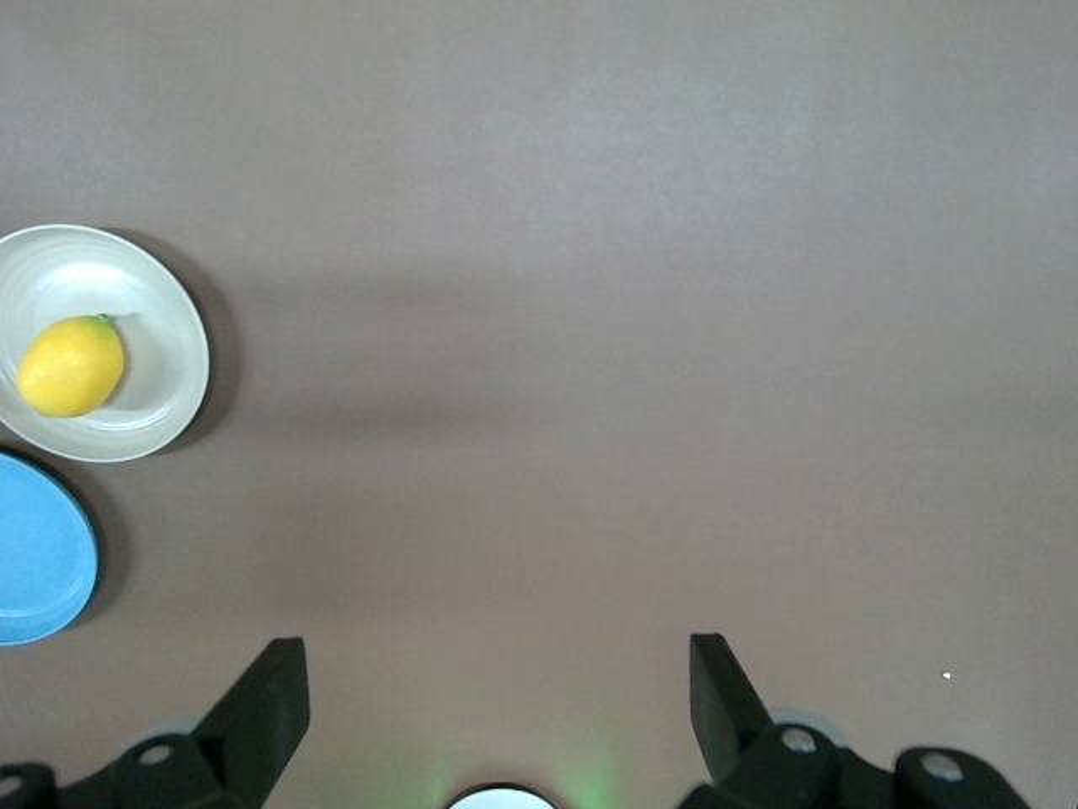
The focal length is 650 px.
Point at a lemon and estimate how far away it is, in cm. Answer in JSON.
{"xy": [73, 363], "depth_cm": 50.3}
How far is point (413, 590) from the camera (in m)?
0.633
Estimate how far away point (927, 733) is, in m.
0.707
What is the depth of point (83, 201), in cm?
52.0
